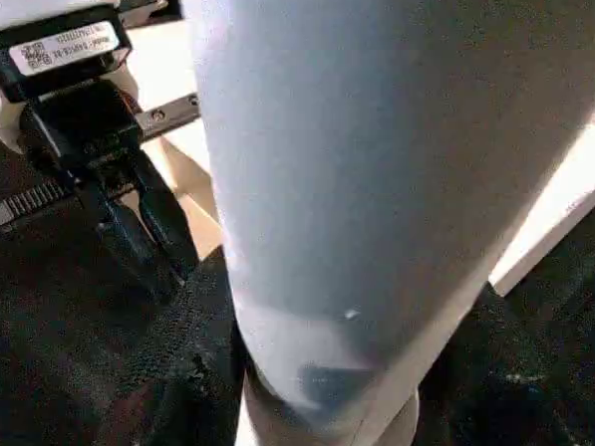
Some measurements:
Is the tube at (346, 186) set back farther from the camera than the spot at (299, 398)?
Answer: No
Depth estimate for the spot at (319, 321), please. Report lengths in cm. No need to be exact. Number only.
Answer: 6
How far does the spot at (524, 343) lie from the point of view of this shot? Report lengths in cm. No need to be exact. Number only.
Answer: 7
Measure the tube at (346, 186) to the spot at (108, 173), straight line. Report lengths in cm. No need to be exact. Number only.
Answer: 19
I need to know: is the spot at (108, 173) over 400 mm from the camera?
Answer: No
